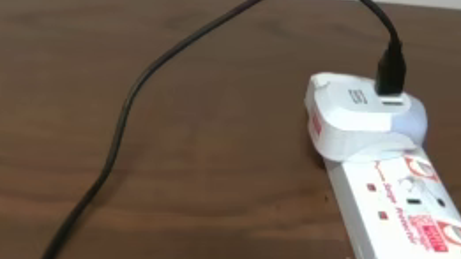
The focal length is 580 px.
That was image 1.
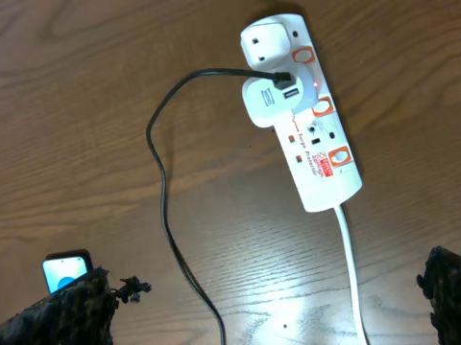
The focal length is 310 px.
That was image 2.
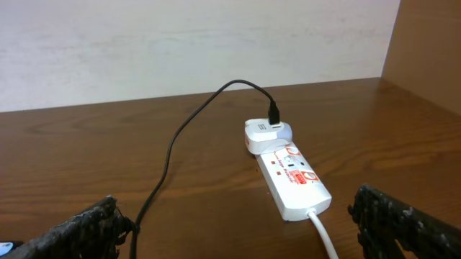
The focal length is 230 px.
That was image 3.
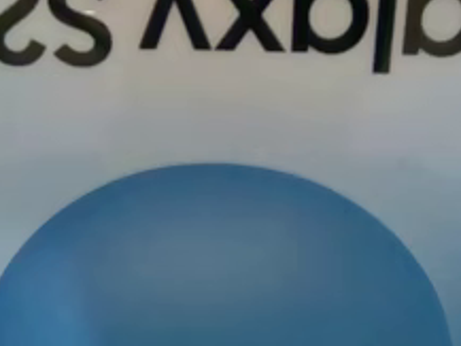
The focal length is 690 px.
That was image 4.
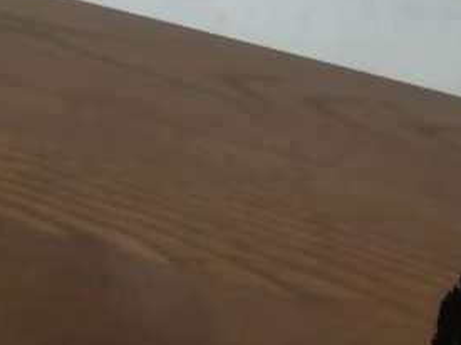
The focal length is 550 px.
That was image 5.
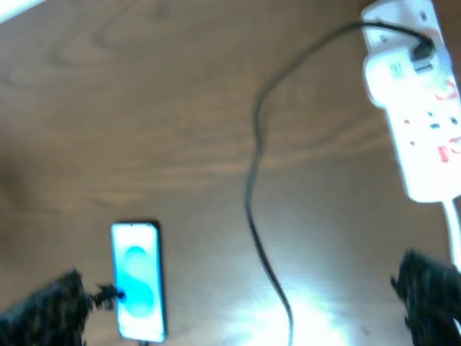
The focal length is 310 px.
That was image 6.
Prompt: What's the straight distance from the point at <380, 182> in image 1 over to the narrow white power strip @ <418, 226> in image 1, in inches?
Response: 1.4

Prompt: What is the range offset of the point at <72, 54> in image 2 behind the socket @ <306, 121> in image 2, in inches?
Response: 3.8

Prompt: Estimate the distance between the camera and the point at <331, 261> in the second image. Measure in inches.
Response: 13.9

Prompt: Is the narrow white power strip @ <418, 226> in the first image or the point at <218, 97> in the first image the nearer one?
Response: narrow white power strip @ <418, 226> in the first image

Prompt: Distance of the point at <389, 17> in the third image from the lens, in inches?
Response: 23.2

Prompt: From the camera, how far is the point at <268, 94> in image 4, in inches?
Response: 2.7

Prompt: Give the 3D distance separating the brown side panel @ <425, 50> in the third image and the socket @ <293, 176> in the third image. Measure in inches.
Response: 19.1

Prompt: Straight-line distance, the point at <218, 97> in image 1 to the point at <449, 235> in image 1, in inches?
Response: 7.8

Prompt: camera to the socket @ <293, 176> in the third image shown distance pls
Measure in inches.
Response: 12.0

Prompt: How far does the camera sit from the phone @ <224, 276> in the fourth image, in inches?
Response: 2.9

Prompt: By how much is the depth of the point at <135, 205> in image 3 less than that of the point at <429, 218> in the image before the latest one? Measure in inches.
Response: 4.6

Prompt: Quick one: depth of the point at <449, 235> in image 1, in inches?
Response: 12.3

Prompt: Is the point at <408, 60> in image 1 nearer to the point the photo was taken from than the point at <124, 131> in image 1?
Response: No.

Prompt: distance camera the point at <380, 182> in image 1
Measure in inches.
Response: 13.4

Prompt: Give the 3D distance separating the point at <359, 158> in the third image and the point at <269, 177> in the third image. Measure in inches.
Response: 6.6

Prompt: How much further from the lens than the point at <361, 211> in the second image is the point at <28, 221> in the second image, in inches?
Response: 5.0

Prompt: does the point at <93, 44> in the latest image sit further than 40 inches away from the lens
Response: No.

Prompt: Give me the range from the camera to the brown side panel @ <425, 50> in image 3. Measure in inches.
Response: 20.6

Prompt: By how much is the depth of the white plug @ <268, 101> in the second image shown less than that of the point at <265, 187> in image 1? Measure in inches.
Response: 2.9

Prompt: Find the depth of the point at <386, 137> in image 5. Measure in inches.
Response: 19.9

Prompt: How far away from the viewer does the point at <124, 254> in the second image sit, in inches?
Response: 16.8

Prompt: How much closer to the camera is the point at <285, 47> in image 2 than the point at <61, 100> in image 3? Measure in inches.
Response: 10.8

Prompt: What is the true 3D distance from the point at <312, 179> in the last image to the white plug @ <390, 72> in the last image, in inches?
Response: 5.4

